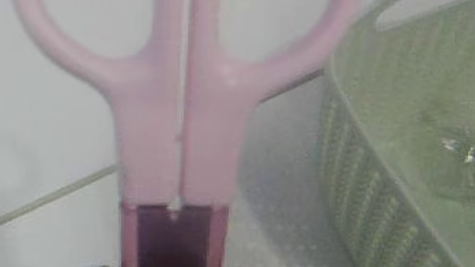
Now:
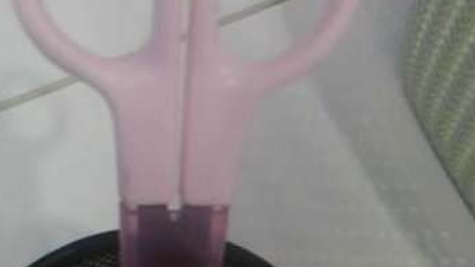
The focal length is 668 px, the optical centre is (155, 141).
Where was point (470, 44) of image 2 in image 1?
[353, 177]
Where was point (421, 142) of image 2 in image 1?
[338, 246]
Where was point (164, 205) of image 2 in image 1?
moved
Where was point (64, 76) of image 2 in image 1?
[26, 203]
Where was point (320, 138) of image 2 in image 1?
[250, 247]
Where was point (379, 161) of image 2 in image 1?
[301, 266]
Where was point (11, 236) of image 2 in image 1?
out of view
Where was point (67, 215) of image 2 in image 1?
out of view
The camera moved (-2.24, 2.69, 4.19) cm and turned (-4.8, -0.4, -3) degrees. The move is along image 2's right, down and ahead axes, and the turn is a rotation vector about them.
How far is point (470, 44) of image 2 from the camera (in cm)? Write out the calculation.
Match in image 1: (353, 177)
Lens distortion: small
Corrected for the turn = (353, 177) rotated by (4.8, 0.4, 3) degrees = (357, 131)
Shift in x = 357 - 470 = -113 px
Pixels from centre = 357 - 155 = 202 px
Depth = (focal length * move right - pixels from centre * move ahead) / shift = (668 * (-2.24) - 202 * 4.19) / (-113) = (-1496.32 - 846.38) / (-113) = -2342.7 / (-113) = 20.7 cm
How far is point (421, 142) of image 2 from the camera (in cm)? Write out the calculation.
Match in image 1: (338, 246)
Lens distortion: small
Corrected for the turn = (338, 246) rotated by (4.8, 0.4, 3) degrees = (337, 199)
Shift in x = 337 - 421 = -84 px
Pixels from centre = 337 - 155 = 182 px
Depth = (focal length * move right - pixels from centre * move ahead) / shift = (668 * (-2.24) - 182 * 4.19) / (-84) = (-1496.32 - 762.58) / (-84) = -2258.9 / (-84) = 26.9 cm
